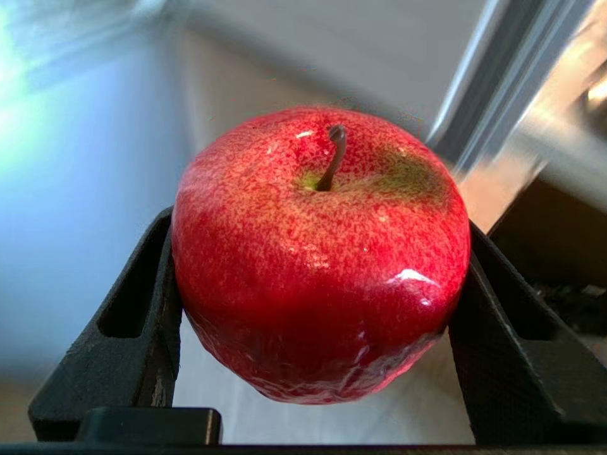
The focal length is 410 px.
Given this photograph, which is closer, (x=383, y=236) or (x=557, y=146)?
(x=383, y=236)

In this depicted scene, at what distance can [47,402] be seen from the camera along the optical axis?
0.060 metres

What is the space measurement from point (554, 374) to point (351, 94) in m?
0.384

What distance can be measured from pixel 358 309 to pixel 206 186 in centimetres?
4.0

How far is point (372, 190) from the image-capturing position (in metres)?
0.086

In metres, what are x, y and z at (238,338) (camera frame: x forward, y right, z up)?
(0.079, -0.013, -0.022)

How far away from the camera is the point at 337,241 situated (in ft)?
0.244

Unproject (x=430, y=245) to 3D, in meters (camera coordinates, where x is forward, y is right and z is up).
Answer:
(0.080, 0.024, -0.003)

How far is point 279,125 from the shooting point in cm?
9.9

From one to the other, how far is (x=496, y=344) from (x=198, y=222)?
0.205ft

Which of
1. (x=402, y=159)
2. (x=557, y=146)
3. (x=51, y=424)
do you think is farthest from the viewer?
(x=557, y=146)

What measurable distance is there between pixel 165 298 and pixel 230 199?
0.081 ft

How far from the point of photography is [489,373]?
8.2 centimetres

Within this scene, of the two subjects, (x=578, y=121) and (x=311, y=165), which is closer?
(x=311, y=165)

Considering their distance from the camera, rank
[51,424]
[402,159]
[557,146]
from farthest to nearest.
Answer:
[557,146]
[402,159]
[51,424]

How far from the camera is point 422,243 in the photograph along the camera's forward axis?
7.9cm

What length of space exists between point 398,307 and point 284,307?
21 mm

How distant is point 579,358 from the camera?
7.3cm

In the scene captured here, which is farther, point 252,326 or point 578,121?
point 578,121

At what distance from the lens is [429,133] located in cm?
39.2

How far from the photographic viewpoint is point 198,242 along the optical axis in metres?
0.080

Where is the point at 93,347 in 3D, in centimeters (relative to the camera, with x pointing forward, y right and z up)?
(7.0, -3.8, -2.1)

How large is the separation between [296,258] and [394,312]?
0.068 feet
